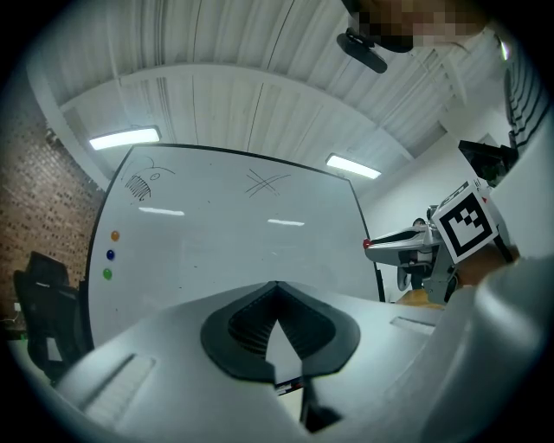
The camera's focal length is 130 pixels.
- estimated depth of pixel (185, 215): 14.0 in
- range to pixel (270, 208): 18.7 in
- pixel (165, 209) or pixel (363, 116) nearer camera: pixel (165, 209)
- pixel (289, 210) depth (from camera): 19.7 in
